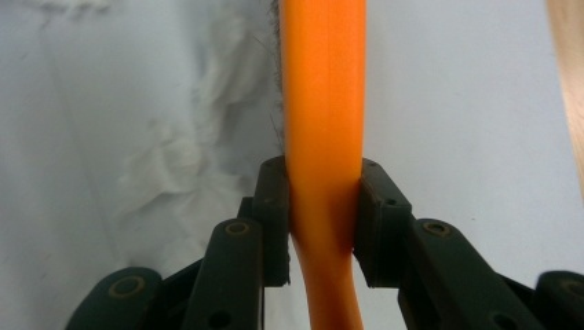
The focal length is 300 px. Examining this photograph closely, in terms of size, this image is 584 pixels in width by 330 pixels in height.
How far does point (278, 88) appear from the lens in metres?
0.155

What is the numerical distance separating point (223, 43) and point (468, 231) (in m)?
0.186

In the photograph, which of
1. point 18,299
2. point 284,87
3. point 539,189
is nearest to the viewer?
point 284,87

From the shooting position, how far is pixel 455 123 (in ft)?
0.615

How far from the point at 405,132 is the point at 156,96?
0.137 metres

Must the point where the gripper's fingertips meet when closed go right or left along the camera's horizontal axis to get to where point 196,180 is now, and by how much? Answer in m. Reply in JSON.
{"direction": "left", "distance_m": 0.054}

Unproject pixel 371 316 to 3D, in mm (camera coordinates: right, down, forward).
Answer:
(46, 88, 172)

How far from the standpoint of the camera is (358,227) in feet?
0.291

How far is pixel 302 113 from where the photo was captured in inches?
3.26

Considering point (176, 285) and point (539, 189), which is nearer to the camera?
point (176, 285)

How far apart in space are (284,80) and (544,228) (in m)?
0.232

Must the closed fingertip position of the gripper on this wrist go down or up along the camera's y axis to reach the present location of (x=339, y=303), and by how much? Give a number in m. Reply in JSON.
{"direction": "down", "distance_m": 0.038}

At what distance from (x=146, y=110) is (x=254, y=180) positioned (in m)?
0.060

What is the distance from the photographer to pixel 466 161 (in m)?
0.190

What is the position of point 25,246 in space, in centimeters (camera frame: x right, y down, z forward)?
(-11.2, 3.5, 12.5)

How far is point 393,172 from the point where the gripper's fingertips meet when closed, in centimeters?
8.1

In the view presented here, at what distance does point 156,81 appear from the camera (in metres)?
0.139

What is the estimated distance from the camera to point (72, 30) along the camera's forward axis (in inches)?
5.11

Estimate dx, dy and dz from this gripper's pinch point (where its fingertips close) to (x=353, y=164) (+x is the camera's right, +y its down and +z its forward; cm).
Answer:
(0.9, -0.7, -2.6)

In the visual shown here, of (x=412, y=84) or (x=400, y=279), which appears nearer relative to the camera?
(x=400, y=279)

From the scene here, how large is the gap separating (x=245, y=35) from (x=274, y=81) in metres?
0.027

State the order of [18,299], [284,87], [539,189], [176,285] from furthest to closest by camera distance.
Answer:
[539,189]
[18,299]
[284,87]
[176,285]

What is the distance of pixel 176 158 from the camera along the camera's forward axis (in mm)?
141

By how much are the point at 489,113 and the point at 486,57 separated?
0.037 metres

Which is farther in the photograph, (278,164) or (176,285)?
(278,164)

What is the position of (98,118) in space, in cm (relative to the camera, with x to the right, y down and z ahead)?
(-8.6, -2.0, 13.3)

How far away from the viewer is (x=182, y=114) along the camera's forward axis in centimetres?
14.2
